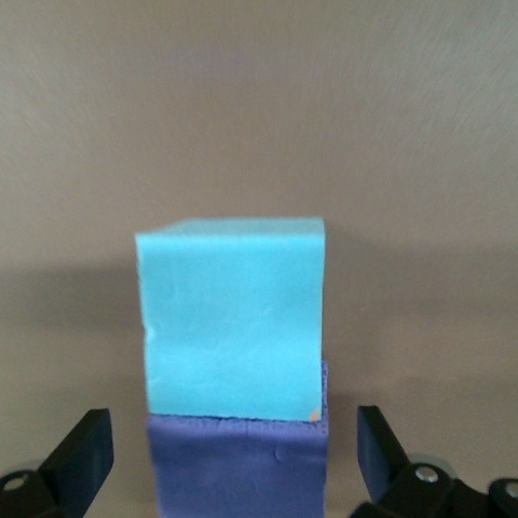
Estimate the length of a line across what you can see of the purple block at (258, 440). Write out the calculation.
True size ≈ 5.8 cm
Endpoints: (150, 440), (327, 440)
Apparent size = 327 − 150 = 177 px
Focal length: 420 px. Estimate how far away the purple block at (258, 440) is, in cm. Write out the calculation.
Distance = focal length × true size ÷ apparent size = 420 × 5.8 ÷ 177 = 13.8 cm
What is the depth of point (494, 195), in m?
0.169
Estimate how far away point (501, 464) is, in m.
0.191
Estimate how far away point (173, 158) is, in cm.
17.7
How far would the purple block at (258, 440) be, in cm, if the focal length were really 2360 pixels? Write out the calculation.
Distance = focal length × true size ÷ apparent size = 2360 × 5.8 ÷ 177 = 77.3 cm
